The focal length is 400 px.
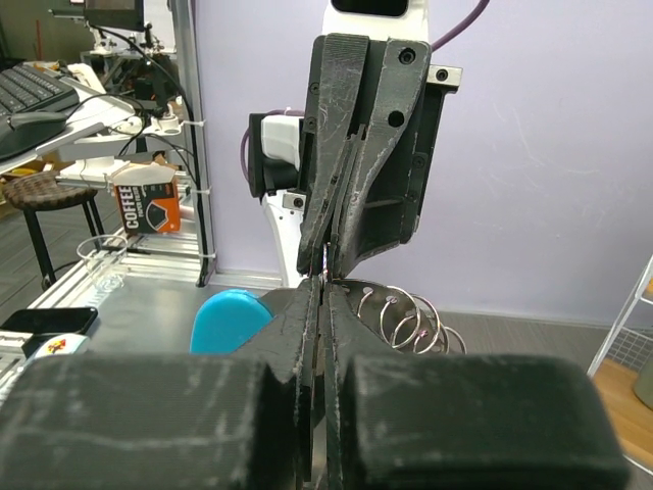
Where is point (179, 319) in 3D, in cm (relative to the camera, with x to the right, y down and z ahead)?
(-27.8, 13.9, 74.4)

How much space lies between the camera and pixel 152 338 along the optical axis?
2.289 feet

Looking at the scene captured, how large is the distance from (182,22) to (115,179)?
17.79 inches

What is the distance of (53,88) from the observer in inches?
22.03

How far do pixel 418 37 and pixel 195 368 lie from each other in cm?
21.6

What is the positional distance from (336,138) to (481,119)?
60.7cm

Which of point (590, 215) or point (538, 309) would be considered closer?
point (590, 215)

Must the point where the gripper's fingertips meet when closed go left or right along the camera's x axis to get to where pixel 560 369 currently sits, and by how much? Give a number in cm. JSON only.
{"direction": "right", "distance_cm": 2.3}

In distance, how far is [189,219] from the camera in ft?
3.541

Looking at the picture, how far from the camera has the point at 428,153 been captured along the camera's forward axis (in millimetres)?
210

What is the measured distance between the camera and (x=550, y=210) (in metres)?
0.768

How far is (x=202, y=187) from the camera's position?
773 mm

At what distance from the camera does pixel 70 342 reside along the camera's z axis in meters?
0.634

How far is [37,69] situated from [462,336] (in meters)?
0.887

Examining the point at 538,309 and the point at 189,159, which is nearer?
the point at 189,159

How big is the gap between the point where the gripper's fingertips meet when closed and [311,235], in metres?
0.022

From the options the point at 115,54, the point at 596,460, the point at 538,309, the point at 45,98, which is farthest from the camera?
the point at 115,54

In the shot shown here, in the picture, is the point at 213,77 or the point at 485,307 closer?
the point at 213,77

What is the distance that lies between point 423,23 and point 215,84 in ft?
1.858

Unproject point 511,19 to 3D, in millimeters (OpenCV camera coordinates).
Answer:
(287, -351, 617)

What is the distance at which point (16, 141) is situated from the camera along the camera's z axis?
45.0 centimetres

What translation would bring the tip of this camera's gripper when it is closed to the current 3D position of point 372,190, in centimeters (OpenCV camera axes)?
(2.6, -4.6, 5.4)

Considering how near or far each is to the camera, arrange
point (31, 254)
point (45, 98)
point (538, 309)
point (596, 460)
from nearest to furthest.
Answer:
1. point (596, 460)
2. point (45, 98)
3. point (538, 309)
4. point (31, 254)

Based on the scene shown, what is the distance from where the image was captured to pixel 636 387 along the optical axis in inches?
24.82

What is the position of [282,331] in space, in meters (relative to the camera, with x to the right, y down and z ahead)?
(-0.011, 0.021, 0.095)

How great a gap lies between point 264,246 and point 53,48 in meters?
4.799

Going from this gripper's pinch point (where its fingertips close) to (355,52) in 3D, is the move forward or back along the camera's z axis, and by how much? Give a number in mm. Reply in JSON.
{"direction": "forward", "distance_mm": 41}
